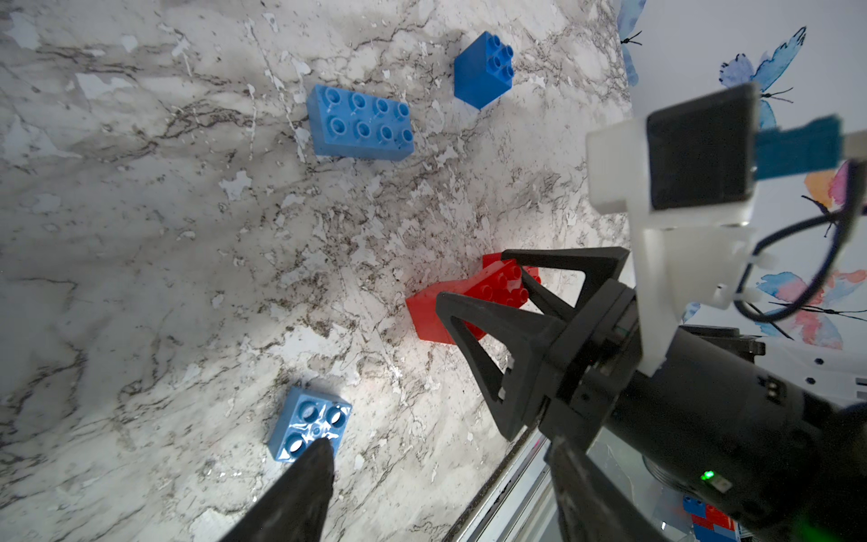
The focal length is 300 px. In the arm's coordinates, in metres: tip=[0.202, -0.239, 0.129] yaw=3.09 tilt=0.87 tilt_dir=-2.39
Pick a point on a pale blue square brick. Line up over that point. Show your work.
Pale blue square brick: pixel (305, 418)
Where the gripper would land: (314, 382)
Gap right in the picture ~ -0.010 m
Gap up in the picture ~ -0.014 m
Picture right, in the arm's axes = (cos(yaw), sin(yaw)) = (cos(3.09), sin(3.09)) = (-0.999, 0.052)
Picture up, in the arm's axes = (-sin(yaw), cos(yaw)) = (-0.052, -0.999)
Move = gap right * picture right + gap up * picture up = -0.010 * (-0.999, 0.052) + (-0.014) * (-0.052, -0.999) = (0.011, 0.013) m
Goal = tip + move = (0.202, -0.239) + (0.011, 0.013) = (0.213, -0.226) m
Length of the move = sqrt(0.011**2 + 0.013**2) = 0.017 m
Lined up already (within 0.02 m)? 0.017 < 0.02, so yes
